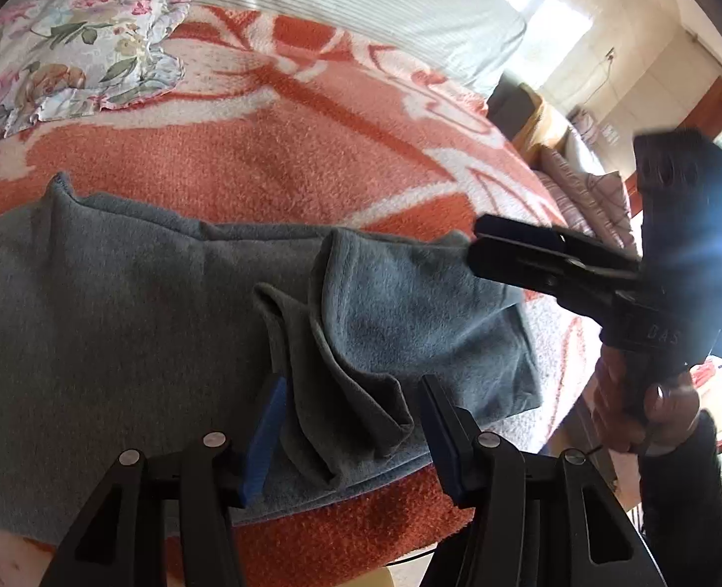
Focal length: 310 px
Of pixel [288, 212] and pixel [312, 430], which lies nearer to the camera?
pixel [312, 430]
Depth check: is pixel [112, 257] in front of pixel [125, 130] from the camera's point of view?
yes
Find the depth of pixel [453, 379].
about 18 cm
